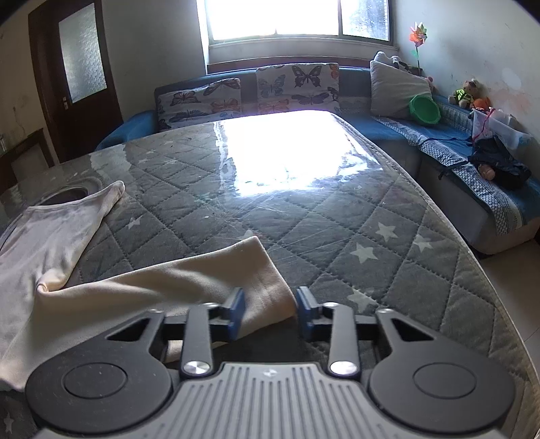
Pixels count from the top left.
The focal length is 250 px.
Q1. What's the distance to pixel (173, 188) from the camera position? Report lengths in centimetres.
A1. That's 31.4cm.

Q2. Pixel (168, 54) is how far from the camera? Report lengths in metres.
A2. I'd estimate 1.445m.

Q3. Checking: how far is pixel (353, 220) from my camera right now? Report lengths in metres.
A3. 0.233m, roughly.

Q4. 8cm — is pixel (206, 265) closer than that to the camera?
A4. no

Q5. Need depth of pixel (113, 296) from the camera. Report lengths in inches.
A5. Depth: 6.5in.

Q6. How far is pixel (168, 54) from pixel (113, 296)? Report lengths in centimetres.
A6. Close to 202.9cm.

